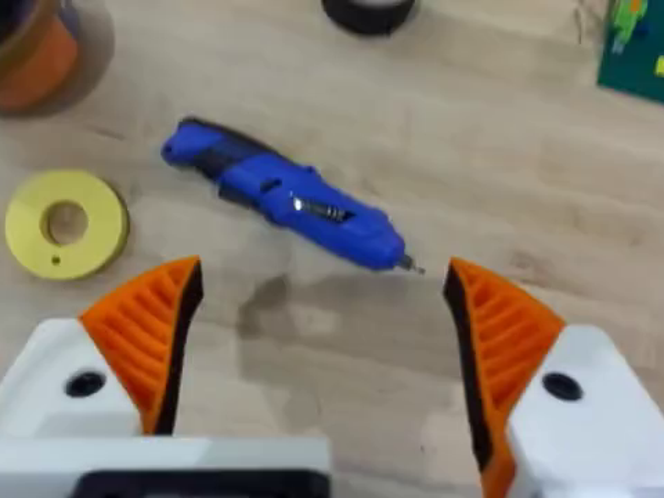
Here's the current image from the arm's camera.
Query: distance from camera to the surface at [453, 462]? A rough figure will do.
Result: roughly 41 centimetres
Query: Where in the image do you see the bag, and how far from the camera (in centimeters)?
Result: not found
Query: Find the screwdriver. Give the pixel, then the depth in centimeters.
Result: [282, 198], 37 centimetres
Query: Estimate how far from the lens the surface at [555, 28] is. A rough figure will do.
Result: roughly 47 centimetres
